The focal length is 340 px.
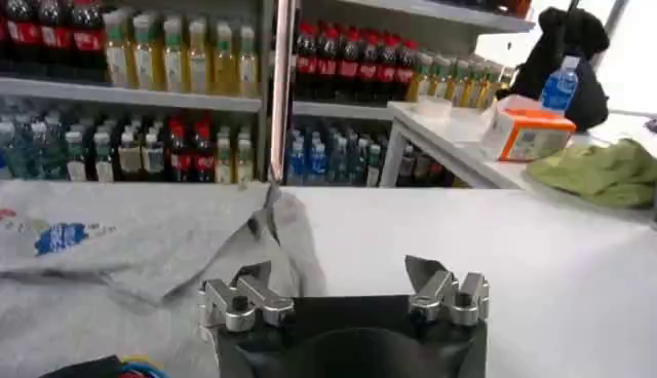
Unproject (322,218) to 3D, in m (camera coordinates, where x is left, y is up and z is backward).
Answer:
(0.011, -0.026, -0.378)

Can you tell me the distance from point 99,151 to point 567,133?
1250 mm

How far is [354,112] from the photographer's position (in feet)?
3.849

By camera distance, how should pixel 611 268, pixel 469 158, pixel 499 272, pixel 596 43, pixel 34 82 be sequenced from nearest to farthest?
1. pixel 499 272
2. pixel 611 268
3. pixel 469 158
4. pixel 34 82
5. pixel 596 43

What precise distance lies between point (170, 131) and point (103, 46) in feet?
0.950

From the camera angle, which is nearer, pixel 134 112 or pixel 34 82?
pixel 34 82

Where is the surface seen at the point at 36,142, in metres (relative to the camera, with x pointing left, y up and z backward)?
(0.871, 0.155, -0.988)

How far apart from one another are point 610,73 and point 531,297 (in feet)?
8.108

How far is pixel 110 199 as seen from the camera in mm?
347

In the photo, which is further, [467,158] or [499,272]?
[467,158]

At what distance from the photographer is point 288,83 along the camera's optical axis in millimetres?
985

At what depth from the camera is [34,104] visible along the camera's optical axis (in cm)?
111.2

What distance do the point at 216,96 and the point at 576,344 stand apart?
3.421 ft

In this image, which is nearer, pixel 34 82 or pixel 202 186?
pixel 202 186

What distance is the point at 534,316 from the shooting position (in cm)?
28.9

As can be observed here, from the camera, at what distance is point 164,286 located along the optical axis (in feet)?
0.842

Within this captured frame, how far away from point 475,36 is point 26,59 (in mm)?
1654

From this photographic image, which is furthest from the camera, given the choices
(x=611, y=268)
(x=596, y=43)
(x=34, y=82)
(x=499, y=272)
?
(x=596, y=43)

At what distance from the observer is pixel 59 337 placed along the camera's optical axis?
208 mm

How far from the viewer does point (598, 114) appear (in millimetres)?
1008

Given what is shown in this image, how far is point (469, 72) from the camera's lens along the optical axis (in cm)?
125.6

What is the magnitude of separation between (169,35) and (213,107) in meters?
0.226

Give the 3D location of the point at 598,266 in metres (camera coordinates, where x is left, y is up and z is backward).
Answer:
(-0.298, -0.080, -0.376)
